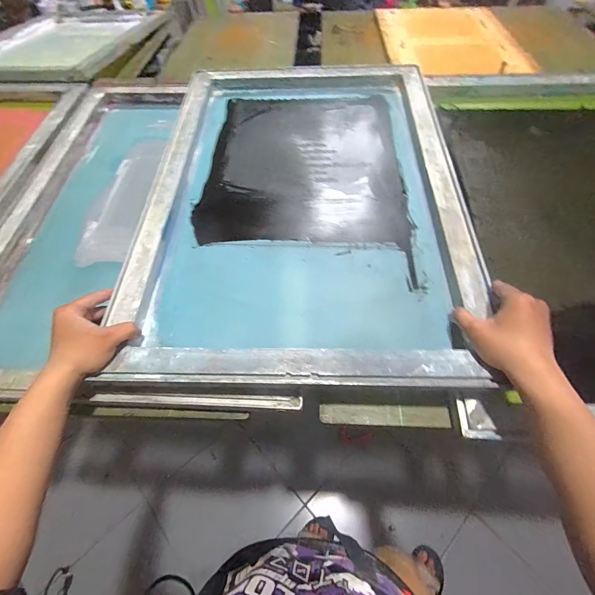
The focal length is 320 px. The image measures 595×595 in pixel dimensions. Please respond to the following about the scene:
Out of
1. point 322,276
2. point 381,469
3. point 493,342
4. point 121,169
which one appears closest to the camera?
point 493,342

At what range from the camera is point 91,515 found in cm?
109.1

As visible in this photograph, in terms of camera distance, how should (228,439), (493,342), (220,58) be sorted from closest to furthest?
1. (493,342)
2. (220,58)
3. (228,439)

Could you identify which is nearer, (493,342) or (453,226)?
(493,342)

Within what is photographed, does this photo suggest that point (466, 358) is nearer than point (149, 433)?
Yes

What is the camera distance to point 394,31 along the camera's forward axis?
1.072 metres

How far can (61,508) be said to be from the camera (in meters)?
1.074

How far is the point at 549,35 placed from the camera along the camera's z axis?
107.5cm

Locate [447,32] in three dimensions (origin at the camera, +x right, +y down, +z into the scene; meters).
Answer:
(0.486, -0.860, 1.030)

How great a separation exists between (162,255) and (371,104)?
509 millimetres

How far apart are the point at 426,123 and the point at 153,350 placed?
58.1 cm

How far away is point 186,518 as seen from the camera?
3.713ft

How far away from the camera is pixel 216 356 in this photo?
363 millimetres

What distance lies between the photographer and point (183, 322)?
414 mm

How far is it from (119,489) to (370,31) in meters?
1.826

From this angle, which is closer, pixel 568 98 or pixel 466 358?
pixel 466 358

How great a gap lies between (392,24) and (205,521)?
1.849 meters

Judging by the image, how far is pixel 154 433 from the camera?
122.9 cm

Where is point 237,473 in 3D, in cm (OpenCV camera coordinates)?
(-23.0, 67.5, 122.0)

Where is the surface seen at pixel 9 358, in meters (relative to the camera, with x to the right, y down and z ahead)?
(-0.407, 0.086, 0.448)

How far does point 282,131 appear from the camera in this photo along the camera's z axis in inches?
23.99

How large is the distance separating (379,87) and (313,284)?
19.24 inches

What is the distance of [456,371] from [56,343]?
0.429 metres
